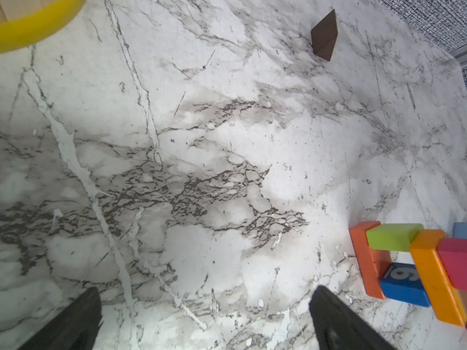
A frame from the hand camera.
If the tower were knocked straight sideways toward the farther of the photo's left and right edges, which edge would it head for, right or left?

Left

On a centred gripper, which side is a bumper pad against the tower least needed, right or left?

Left

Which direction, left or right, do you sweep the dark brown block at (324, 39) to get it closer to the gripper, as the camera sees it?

Left

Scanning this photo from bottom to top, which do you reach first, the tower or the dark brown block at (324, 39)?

The tower

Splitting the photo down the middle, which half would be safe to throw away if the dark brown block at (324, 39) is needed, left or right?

Left

